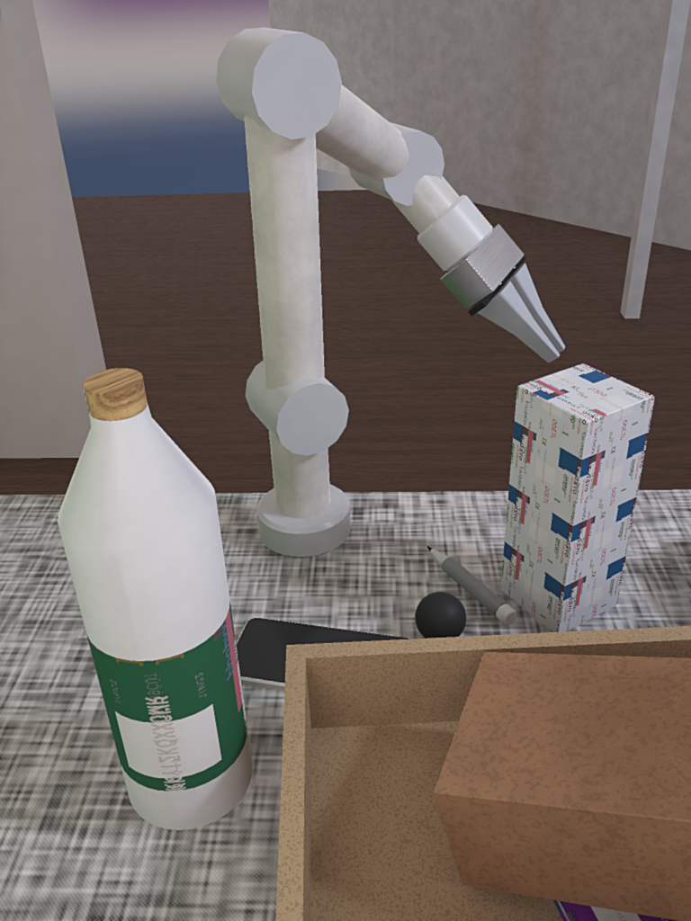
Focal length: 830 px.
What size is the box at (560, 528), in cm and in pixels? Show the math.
Real size ≈ 22.0 cm
Opposite edges: (544, 623), (590, 367)
Size in the image = sqrt((590 - 544)^2 + (623 - 367)^2) = 260 px
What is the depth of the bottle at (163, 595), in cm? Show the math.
Real size ≈ 8.4 cm
Opposite edges: (82, 616), (226, 579)
Size in the image = sqrt((226 - 82)^2 + (616 - 579)^2) = 149 px
Distance from the camera = focal length * real size / size in the image = 830 * 8.4 / 149 = 46.8 cm
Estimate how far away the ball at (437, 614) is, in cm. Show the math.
Real size ≈ 4.1 cm
Opposite edges: (414, 616), (465, 613)
Size in the image = sqrt((465 - 414)^2 + (616 - 613)^2) = 51 px
Distance from the camera = focal length * real size / size in the image = 830 * 4.1 / 51 = 66.7 cm
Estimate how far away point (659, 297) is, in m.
3.18
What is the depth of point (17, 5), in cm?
179.2
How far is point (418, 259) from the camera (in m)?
3.67
